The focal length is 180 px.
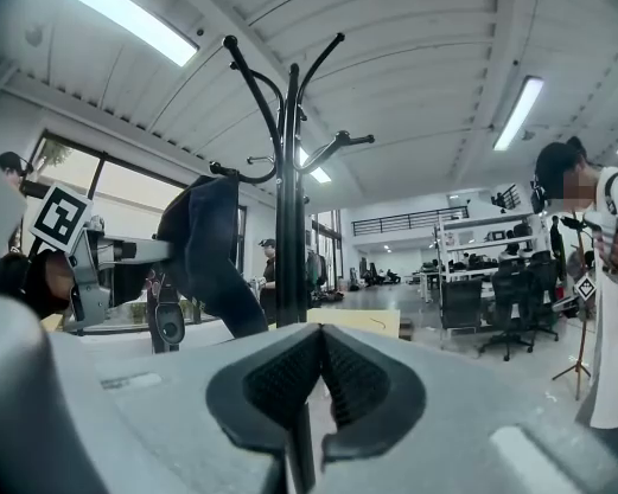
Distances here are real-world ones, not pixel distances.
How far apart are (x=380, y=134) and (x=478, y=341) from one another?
10.541 ft

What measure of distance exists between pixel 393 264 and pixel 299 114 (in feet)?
17.81

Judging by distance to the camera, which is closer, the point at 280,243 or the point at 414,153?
the point at 280,243

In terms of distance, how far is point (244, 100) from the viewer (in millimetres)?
1455

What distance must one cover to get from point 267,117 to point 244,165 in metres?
2.81

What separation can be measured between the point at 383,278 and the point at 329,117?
468.0 cm

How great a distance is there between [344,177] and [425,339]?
2.95m

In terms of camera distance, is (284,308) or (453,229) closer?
(284,308)

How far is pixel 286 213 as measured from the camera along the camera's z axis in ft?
0.95

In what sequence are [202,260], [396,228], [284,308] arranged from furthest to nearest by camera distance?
1. [396,228]
2. [284,308]
3. [202,260]

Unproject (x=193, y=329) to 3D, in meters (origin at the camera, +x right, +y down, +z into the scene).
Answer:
(-1.782, 1.289, 2.427)

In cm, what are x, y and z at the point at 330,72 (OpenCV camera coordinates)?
(16.0, -154.6, 117.5)

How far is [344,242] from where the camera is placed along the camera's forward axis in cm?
545.3

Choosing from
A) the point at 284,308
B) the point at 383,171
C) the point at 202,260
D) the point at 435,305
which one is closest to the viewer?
the point at 202,260

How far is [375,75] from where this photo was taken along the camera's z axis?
45.17 inches

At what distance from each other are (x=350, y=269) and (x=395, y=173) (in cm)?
329.3

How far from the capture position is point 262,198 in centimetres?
355.2

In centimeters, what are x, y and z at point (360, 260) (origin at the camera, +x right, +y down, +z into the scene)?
(158.9, 42.0, 543.7)

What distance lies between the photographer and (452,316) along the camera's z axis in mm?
1783

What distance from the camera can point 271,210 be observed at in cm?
396.2

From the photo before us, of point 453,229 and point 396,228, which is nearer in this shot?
point 453,229

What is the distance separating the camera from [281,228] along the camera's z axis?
288mm

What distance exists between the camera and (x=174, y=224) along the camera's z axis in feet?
0.73
